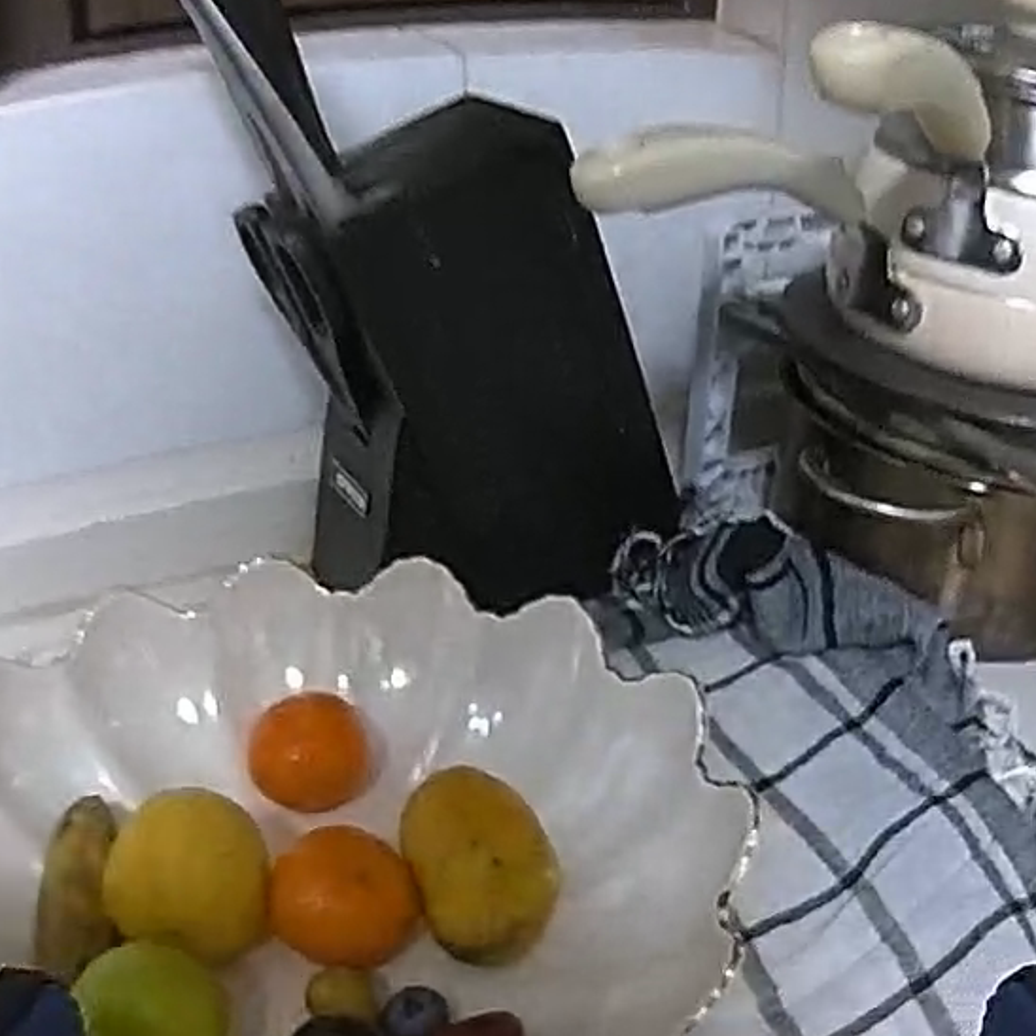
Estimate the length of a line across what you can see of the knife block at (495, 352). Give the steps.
True size ≈ 12.8 cm
Edge pixels: (329, 387), (625, 326)
Size in the image = √((625 − 329)² + (387 − 326)²) = 302 px
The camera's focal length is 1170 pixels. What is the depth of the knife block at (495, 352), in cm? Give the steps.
Distance from the camera = focal length × true size / size in the image = 1170 × 12.8 / 302 = 49.6 cm
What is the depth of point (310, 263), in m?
0.419
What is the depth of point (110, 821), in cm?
39.3
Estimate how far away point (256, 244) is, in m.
0.461
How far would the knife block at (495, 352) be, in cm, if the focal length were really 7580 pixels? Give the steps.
Distance from the camera = focal length × true size / size in the image = 7580 × 12.8 / 302 = 321.3 cm
